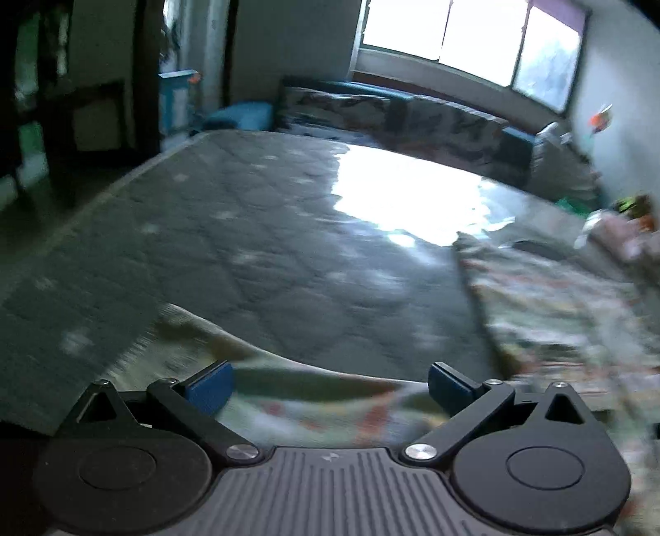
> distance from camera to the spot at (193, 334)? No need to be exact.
~0.2 meters
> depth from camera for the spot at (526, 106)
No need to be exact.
~2.0 meters
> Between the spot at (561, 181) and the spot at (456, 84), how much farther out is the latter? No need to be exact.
~0.4 meters
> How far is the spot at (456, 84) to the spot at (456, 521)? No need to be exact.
~2.8 meters
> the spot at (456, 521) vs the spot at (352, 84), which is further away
the spot at (352, 84)
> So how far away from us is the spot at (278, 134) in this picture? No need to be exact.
~0.5 meters
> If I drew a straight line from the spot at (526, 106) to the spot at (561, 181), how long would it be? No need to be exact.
~1.1 meters
